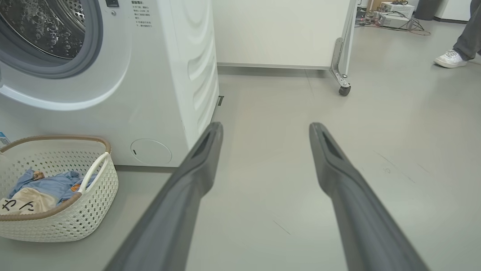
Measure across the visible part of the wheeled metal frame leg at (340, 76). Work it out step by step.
True span ≈ 26.8 cm
Endpoints: (335, 44), (343, 95)
Span in pixels = √((343 - 335)² + (95 - 44)²) = 52 px
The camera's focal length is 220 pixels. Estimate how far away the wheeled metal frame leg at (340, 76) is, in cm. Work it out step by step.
Distance = focal length · true span / span in pixels = 220 · 26.8 / 52 = 113.4 cm
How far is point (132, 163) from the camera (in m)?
0.645
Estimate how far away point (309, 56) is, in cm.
113.1
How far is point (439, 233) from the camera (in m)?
0.527
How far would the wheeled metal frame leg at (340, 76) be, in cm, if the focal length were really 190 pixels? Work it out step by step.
Distance = focal length · true span / span in pixels = 190 · 26.8 / 52 = 97.9 cm
